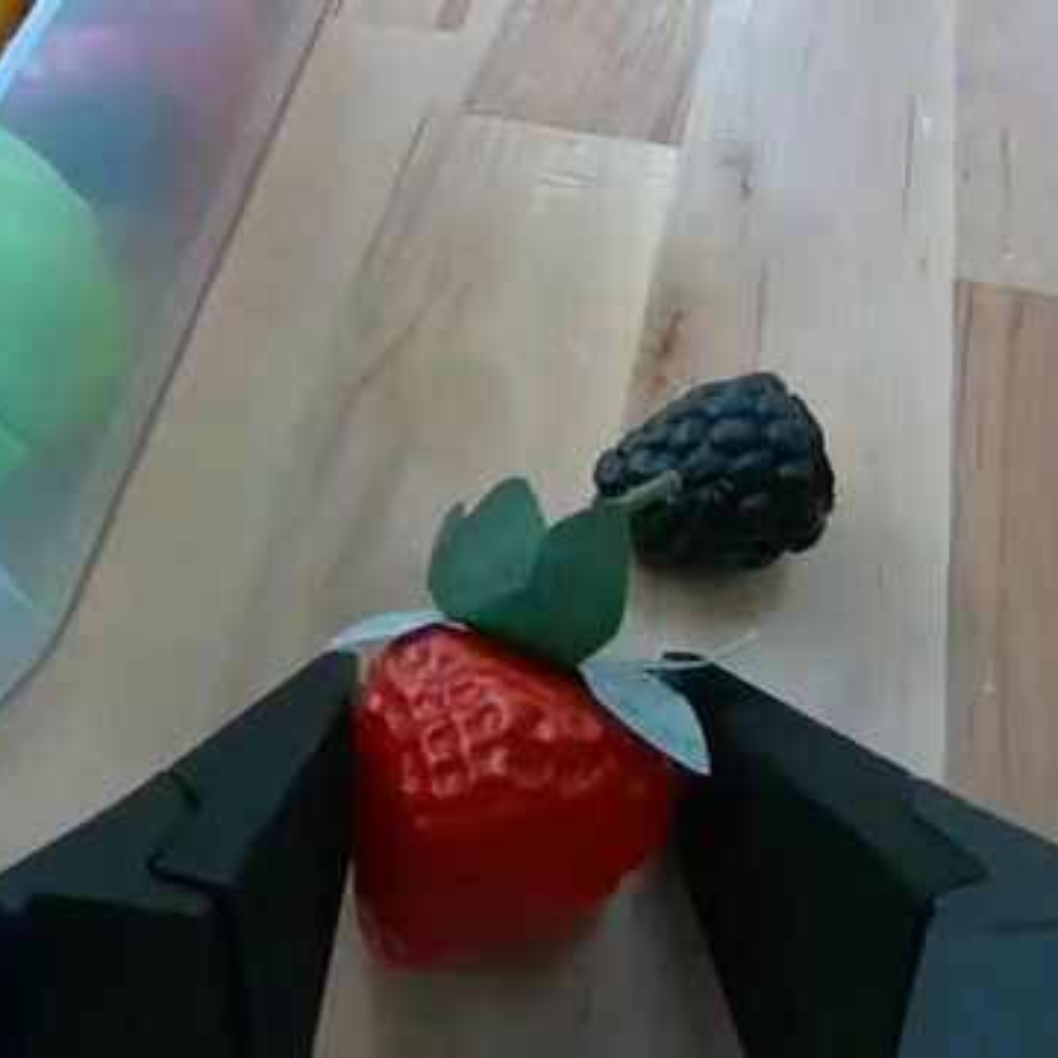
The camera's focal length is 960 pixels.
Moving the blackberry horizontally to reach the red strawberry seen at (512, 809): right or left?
Left
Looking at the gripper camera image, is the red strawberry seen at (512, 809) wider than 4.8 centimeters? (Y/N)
N
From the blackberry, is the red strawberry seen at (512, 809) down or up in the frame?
Down
